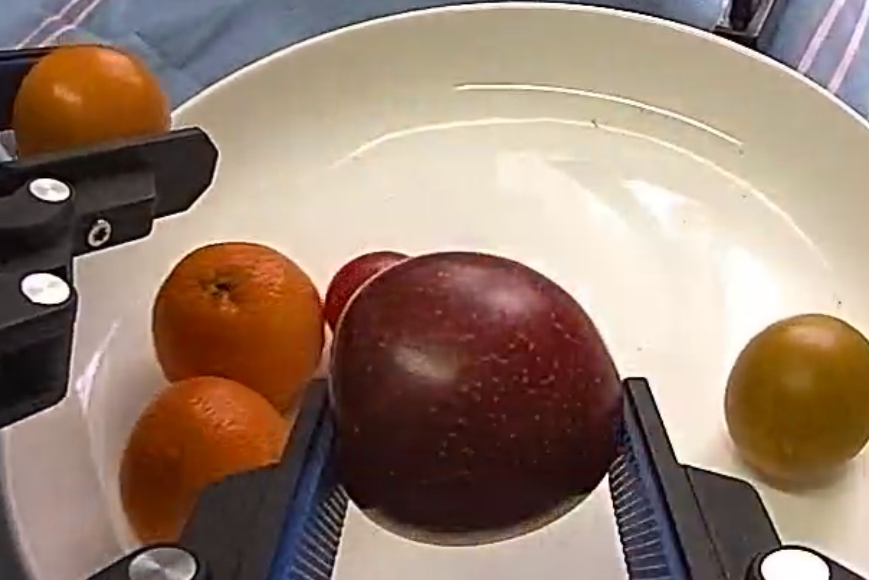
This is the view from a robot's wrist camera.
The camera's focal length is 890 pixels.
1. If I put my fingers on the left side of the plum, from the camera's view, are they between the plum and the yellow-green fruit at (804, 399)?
No.
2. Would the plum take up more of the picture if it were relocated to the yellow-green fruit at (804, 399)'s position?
No.
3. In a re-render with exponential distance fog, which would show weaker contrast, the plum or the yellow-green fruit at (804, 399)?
The yellow-green fruit.
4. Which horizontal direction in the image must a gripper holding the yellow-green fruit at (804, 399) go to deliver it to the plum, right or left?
Left.
